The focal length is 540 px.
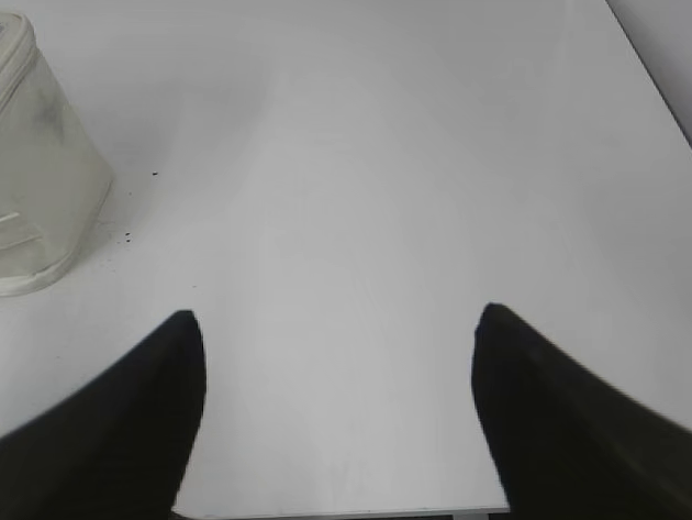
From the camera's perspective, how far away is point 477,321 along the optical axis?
1.206 feet

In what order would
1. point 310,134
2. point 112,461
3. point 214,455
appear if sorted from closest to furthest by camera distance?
point 112,461 → point 214,455 → point 310,134

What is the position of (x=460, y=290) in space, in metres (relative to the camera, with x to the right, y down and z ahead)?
(0.081, 0.022, 0.381)

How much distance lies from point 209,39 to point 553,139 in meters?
0.356

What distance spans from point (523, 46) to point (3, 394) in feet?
1.704

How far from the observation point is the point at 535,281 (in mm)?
382

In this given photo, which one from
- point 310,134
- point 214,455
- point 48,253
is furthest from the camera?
point 310,134

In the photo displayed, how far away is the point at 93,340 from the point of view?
1.230ft

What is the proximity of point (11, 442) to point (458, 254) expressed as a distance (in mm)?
349

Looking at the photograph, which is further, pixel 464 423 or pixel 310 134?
pixel 310 134

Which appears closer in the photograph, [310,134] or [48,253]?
[48,253]

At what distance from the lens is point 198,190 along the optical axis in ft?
1.454

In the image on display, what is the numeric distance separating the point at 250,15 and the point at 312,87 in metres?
0.138

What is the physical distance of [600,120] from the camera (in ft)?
1.517

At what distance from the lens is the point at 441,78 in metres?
0.503

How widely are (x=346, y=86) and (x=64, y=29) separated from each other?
32.3 centimetres

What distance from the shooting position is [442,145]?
1.497ft

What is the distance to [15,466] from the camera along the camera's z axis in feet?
0.221

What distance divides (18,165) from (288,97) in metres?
0.242

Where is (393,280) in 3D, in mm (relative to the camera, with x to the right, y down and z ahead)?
(34, 15, 387)

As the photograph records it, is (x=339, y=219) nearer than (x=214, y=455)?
No

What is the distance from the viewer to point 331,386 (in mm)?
348

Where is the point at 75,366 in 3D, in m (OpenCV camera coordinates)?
(-0.180, 0.071, 0.365)
